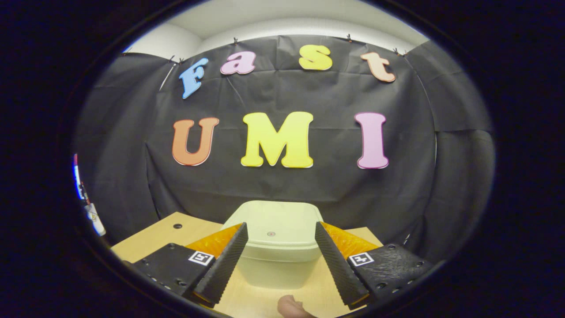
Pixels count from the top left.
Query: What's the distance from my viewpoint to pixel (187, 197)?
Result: 66.7 cm
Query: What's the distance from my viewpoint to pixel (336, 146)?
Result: 61.4 cm
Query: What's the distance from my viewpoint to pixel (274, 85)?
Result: 64.4 cm
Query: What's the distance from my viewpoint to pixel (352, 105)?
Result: 57.9 cm
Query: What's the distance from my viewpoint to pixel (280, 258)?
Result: 19.4 cm
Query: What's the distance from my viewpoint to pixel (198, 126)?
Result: 65.9 cm
